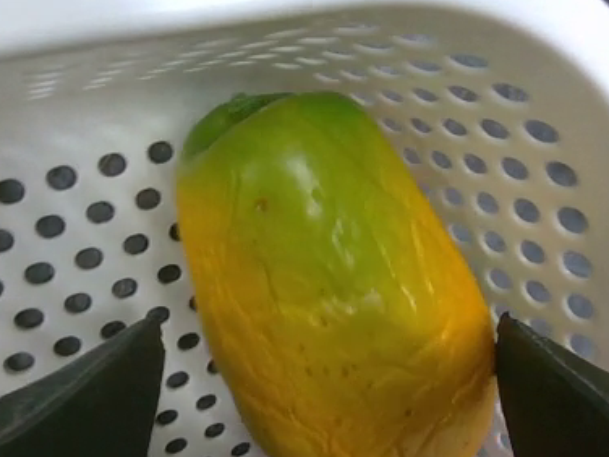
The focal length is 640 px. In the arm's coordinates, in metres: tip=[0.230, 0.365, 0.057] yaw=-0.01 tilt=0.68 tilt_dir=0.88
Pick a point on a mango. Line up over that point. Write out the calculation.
Mango: pixel (344, 311)
Where the gripper would land: (327, 344)
Offset right in the image ≈ -0.006 m (measured in the arm's xy plane; from this camera angle, the point appears right of the landing spot)
Offset up in the image ≈ 0.018 m
Image right, in the arm's axes = (cos(yaw), sin(yaw)) = (cos(-0.01), sin(-0.01)) = (1.000, -0.010)
Image up, in the arm's axes = (-sin(yaw), cos(yaw)) = (0.010, 1.000)
Move = offset right × image right + offset up × image up = -0.006 × (1.000, -0.010) + 0.018 × (0.010, 1.000) = (-0.006, 0.018) m
Goal = tip + move = (0.230, 0.365) + (-0.006, 0.018) = (0.224, 0.383) m
Distance to move = √((-0.006)² + 0.018²) = 0.019 m
Lined up to begin with (within 0.02 m)? 0.019 < 0.02, so yes
